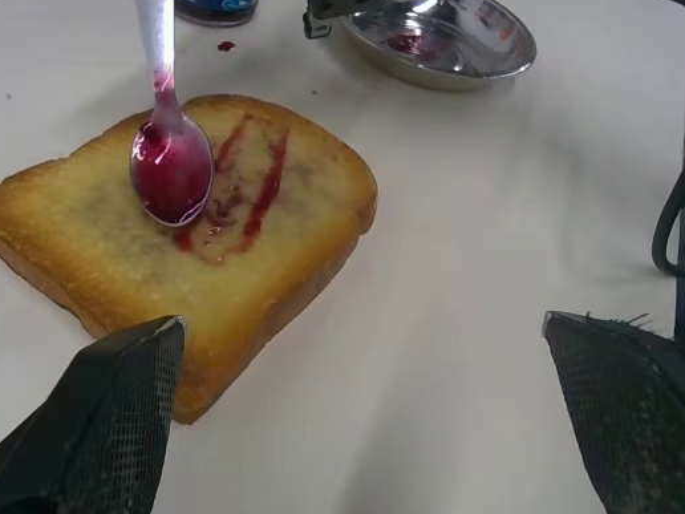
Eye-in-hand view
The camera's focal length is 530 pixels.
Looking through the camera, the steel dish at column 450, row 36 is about 0.384 m away.
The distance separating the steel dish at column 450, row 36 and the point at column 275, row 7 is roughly 0.125 m.
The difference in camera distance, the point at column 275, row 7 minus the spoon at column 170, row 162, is 0.194 m.
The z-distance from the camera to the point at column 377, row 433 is 0.172 m.
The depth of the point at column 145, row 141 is 0.169 m.
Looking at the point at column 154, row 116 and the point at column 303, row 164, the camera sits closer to the point at column 154, row 116.
